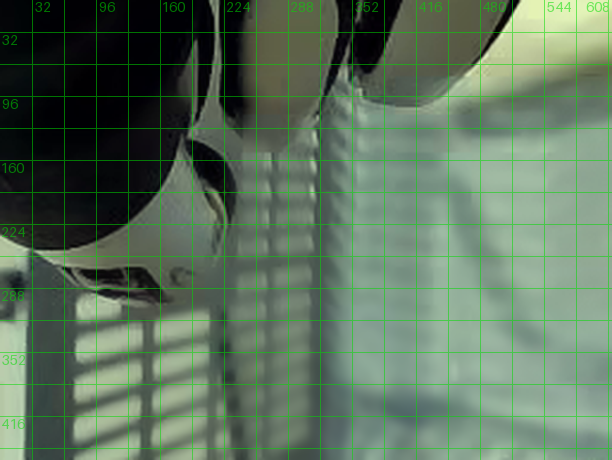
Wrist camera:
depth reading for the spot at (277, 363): 35.0 centimetres.
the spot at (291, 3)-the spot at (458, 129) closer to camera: The spot at (291, 3).
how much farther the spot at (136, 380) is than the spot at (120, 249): 19.9 centimetres.
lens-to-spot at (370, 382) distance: 35.7 centimetres.
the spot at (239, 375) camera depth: 33.2 centimetres.
